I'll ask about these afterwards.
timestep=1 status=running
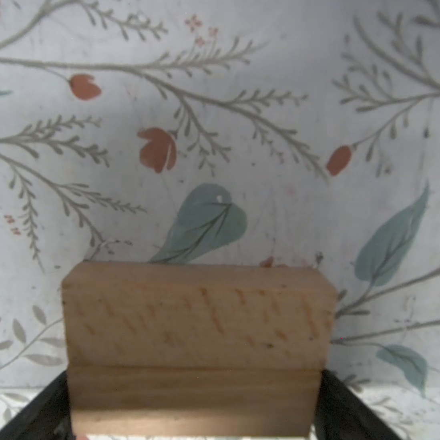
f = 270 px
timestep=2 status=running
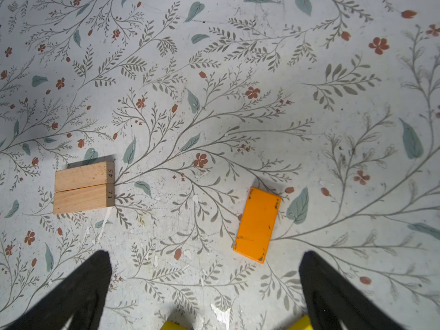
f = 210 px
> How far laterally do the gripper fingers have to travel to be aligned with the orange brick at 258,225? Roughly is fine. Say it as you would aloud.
two inches right
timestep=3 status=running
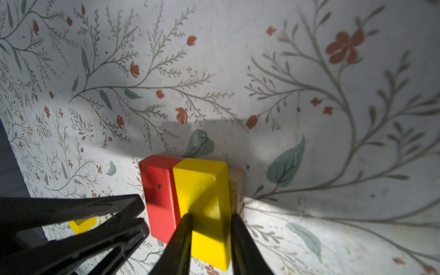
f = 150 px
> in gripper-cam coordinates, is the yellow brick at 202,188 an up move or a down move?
up
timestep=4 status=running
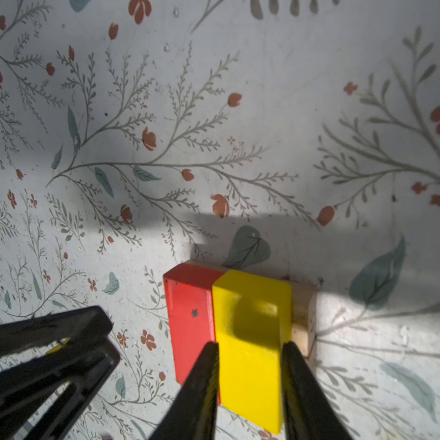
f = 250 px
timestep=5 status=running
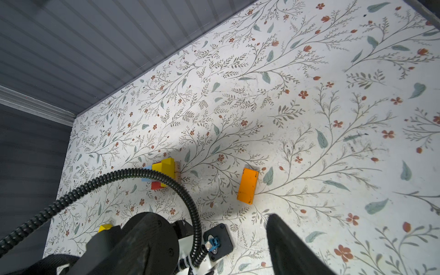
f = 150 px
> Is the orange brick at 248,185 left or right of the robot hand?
right
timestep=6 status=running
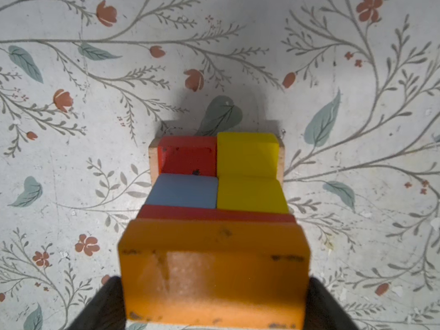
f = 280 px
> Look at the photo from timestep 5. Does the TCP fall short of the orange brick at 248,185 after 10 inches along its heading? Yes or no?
no
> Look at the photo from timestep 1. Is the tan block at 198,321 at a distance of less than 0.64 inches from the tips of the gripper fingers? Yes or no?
no
